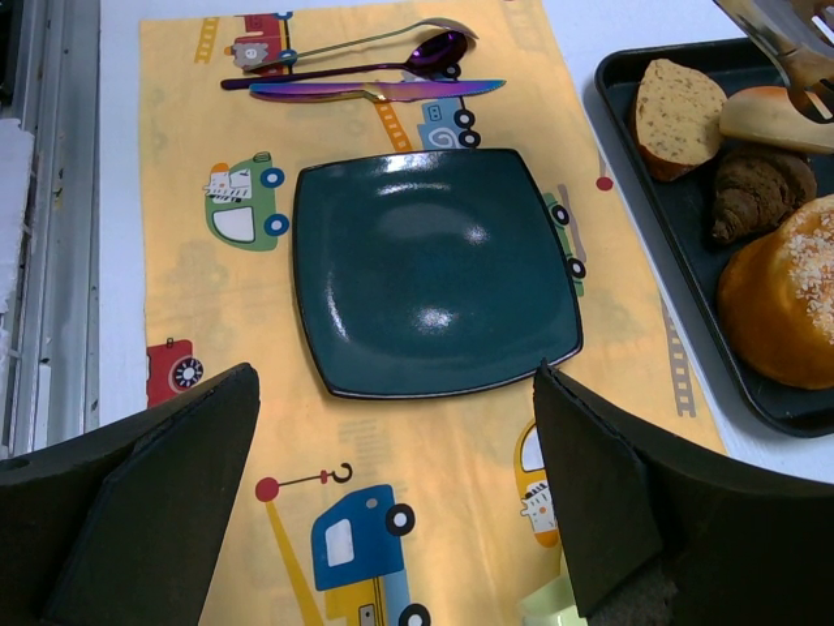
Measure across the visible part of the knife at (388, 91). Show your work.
Physical size ~ 20.7 cm
Endpoints: (250, 94), (495, 89)
Size in the image = sqrt((495 - 250)**2 + (94 - 89)**2) = 245 px
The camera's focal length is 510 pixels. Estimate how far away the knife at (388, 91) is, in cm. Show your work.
Depth = focal length * physical size / size in the image = 510 * 20.7 / 245 = 43.1 cm
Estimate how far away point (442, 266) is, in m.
0.354
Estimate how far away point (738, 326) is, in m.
0.356
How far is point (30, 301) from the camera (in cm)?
35.1
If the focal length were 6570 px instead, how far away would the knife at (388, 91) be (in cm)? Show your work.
Depth = focal length * physical size / size in the image = 6570 * 20.7 / 245 = 555.1 cm
